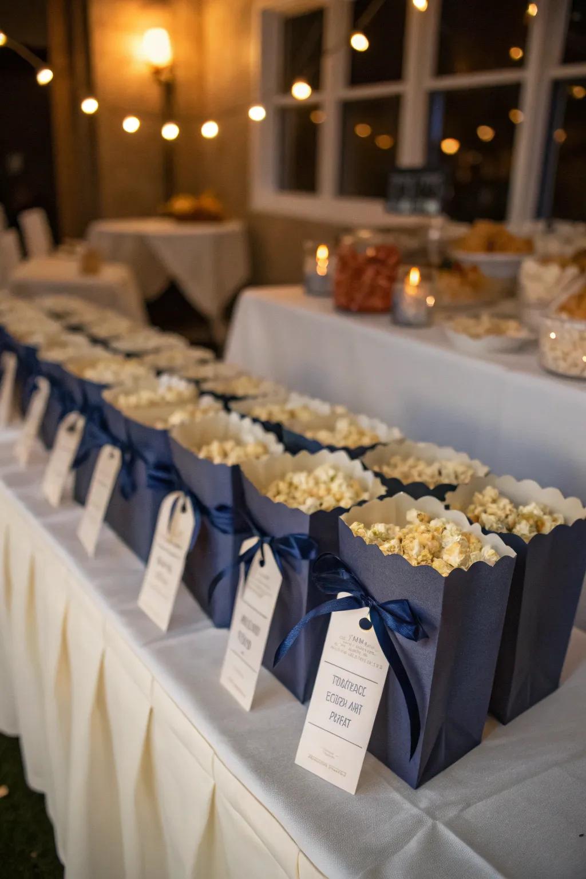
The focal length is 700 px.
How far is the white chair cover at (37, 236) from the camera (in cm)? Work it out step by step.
Edges: (31, 208), (42, 256)
Physical size ≈ 32.8 cm
Size in the image = sqrt((42 - 31)^2 + (256 - 208)^2) = 49 px
Depth = focal length * physical size / size in the image = 700 * 32.8 / 49 = 468.6 cm
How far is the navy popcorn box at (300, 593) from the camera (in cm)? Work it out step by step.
Edges: (274, 455), (304, 703)
Physical size ≈ 25.7 cm
Size in the image = sqrt((304 - 274)^2 + (703 - 455)^2) = 250 px
Depth = focal length * physical size / size in the image = 700 * 25.7 / 250 = 72.0 cm
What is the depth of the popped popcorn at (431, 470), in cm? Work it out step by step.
Edges: (377, 470), (473, 475)
Physical size ≈ 11.9 cm
Size in the image = sqrt((473 - 377)^2 + (475 - 470)^2) = 96 px
Depth = focal length * physical size / size in the image = 700 * 11.9 / 96 = 86.8 cm
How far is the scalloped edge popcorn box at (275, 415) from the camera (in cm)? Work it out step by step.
Edges: (231, 401), (315, 427)
Physical size ≈ 14.0 cm
Size in the image = sqrt((315 - 231)^2 + (427 - 401)^2) = 88 px
Depth = focal length * physical size / size in the image = 700 * 14.0 / 88 = 111.4 cm
